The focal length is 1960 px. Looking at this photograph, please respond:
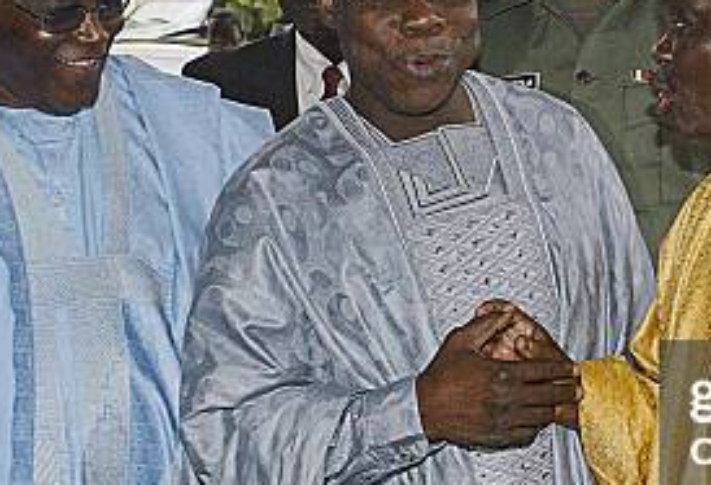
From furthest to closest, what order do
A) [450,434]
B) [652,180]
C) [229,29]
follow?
[229,29]
[652,180]
[450,434]

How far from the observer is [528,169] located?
9.80ft

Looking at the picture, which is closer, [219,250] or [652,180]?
[219,250]

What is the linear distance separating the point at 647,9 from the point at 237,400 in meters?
1.92

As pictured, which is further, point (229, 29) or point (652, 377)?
point (229, 29)

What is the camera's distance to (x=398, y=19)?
2.88 meters

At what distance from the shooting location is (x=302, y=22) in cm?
478

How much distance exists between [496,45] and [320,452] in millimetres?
1873

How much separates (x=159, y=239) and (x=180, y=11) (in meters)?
12.6

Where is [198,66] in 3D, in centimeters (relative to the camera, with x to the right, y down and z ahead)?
(-42, -47, 529)

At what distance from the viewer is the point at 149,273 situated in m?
3.04

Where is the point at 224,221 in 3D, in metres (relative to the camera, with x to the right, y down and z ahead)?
(-0.19, -0.03, 2.91)

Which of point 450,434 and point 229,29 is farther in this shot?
point 229,29

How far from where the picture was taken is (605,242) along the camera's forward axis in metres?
3.01

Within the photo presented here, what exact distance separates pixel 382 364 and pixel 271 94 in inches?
83.8

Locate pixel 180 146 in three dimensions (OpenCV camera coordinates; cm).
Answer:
(-28, -15, 318)

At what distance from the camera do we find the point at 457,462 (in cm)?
285

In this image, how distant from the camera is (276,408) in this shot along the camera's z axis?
277 centimetres

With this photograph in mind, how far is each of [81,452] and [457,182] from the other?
69 centimetres

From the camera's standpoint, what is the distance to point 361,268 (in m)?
2.85

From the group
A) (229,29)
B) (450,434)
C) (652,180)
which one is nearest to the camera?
(450,434)

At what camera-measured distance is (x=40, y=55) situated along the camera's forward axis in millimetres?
3019

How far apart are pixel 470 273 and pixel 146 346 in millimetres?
515
